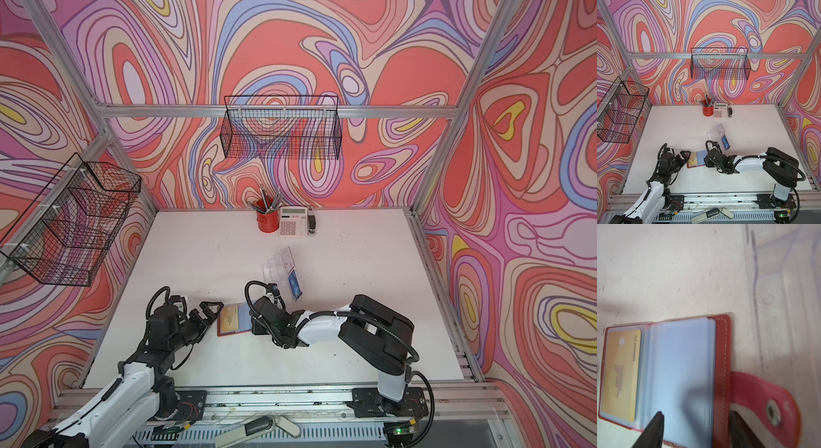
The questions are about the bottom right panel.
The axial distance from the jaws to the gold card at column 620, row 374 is 5.6 cm.
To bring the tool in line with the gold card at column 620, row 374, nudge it left.
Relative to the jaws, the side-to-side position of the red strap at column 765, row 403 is 4.8 cm to the right.
